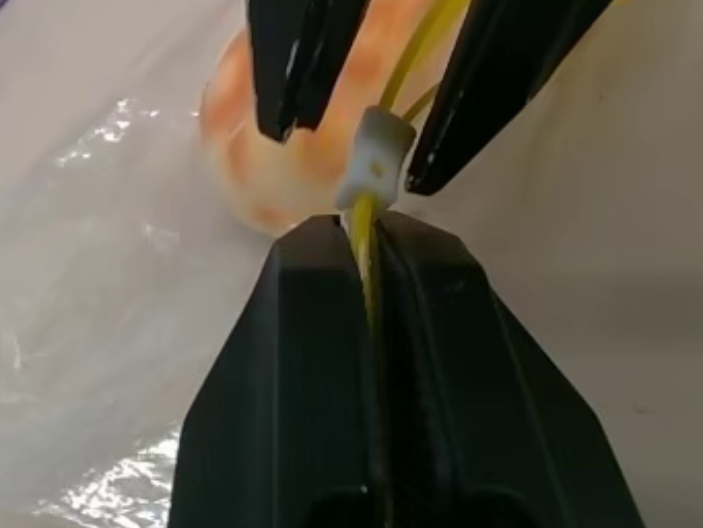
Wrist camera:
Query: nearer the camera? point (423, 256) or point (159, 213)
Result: point (423, 256)
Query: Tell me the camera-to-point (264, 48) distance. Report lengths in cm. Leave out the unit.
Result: 8.6
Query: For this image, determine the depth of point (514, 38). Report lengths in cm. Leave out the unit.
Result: 8.2
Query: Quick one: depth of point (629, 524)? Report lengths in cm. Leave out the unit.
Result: 6.4
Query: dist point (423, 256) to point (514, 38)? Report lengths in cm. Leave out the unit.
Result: 2.4
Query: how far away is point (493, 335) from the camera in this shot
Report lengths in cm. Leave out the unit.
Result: 7.3
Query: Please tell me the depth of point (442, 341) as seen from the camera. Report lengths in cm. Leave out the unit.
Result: 7.1
